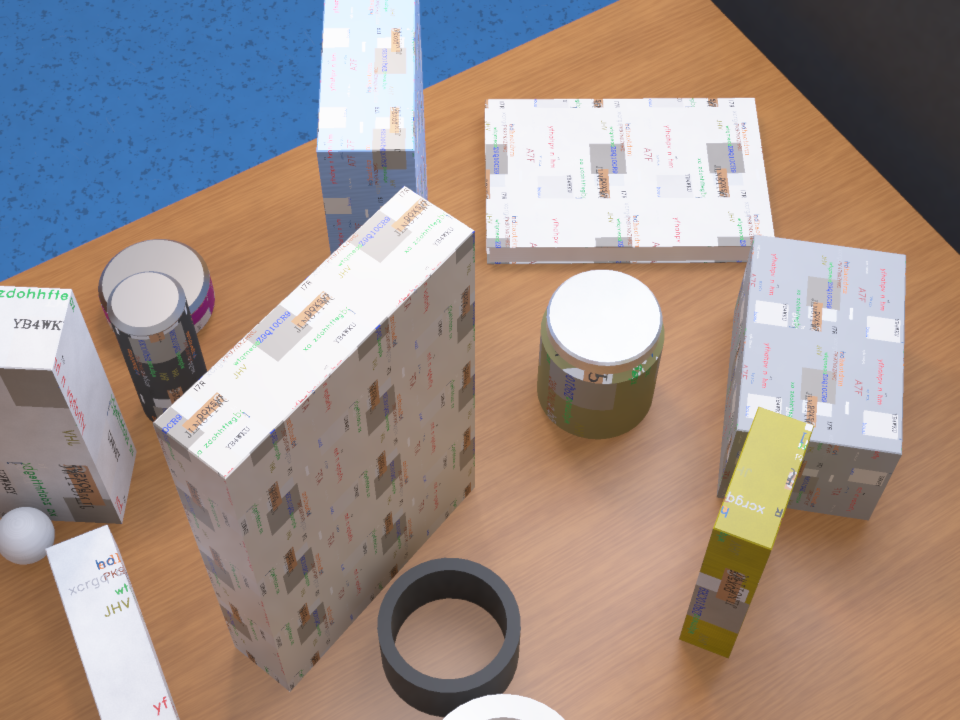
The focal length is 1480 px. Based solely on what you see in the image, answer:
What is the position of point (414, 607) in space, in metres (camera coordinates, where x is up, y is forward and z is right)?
(-0.170, 1.021, -0.045)

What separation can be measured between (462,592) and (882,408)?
1.019ft

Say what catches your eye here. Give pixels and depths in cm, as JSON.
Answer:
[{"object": "jar", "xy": [599, 354], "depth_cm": 101.5}, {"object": "box", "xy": [333, 436], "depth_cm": 81.6}]

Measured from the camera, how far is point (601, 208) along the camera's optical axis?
3.892 feet

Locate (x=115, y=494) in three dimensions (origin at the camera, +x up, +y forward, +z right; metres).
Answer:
(-0.094, 1.039, -0.255)

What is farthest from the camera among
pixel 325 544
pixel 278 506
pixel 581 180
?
pixel 581 180

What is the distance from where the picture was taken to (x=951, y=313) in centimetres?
116.0

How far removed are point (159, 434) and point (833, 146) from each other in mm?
709

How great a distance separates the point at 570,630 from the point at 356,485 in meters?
0.221

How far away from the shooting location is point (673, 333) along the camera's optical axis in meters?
1.150

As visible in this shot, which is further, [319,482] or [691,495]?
[691,495]

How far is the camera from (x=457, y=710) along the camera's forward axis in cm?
93.9

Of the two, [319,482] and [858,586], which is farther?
[858,586]

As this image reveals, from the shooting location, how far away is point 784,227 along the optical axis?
3.953 ft

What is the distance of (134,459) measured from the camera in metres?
1.087

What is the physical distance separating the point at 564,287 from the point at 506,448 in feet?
0.435

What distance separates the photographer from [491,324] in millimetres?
1154

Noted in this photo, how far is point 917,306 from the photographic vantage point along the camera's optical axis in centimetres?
116.4
